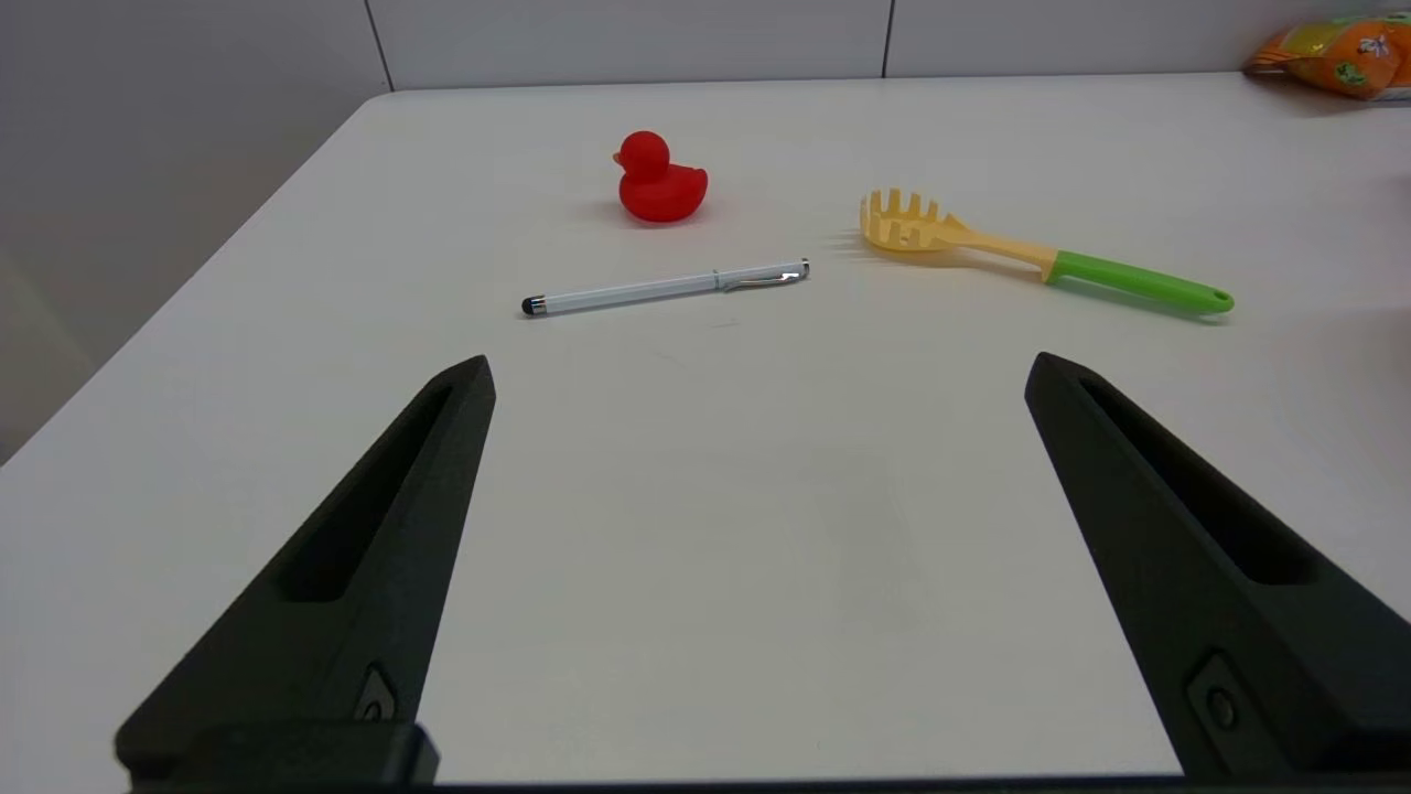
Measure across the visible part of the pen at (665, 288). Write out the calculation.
Actual size ≈ 14.1 cm
Endpoints: (521, 308), (809, 269)
Size in pixels = sqrt((809 - 521)^2 + (308 - 269)^2) = 291 px
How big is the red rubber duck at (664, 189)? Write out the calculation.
Actual size ≈ 5.2 cm
Endpoints: (617, 152), (693, 211)
Size in pixels = sqrt((693 - 617)^2 + (211 - 152)^2) = 96 px
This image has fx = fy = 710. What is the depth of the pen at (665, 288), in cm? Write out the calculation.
Depth = focal length * actual size / size in pixels = 710 * 14.1 / 291 = 34.4 cm
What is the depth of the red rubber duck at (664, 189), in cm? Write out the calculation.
Depth = focal length * actual size / size in pixels = 710 * 5.2 / 96 = 38.5 cm
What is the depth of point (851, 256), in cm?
37.1
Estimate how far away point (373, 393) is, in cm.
29.5
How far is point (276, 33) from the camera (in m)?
0.54
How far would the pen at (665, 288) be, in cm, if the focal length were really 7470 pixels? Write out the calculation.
Depth = focal length * actual size / size in pixels = 7470 * 14.1 / 291 = 361.9 cm
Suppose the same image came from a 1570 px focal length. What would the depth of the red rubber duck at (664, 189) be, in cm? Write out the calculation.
Depth = focal length * actual size / size in pixels = 1570 * 5.2 / 96 = 85.0 cm
